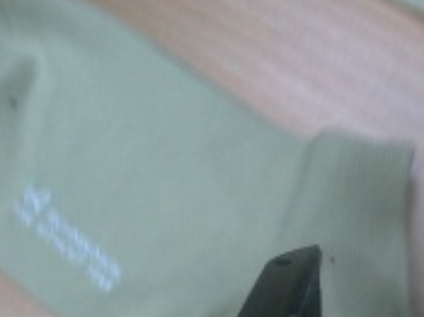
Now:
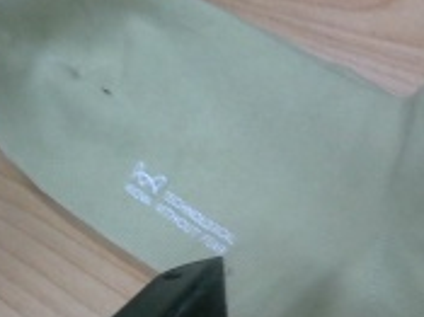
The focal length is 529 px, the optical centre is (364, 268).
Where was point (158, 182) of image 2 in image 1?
moved
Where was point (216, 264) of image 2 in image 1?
on the gripper
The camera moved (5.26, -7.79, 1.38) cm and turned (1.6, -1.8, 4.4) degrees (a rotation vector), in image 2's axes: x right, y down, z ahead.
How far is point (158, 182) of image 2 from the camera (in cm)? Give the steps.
In image 1: it moved, so can't triangulate
Depth ~ 15.7 cm
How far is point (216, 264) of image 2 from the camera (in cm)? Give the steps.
In image 1: it moves with the camera, so can't triangulate
Depth ~ 9.2 cm
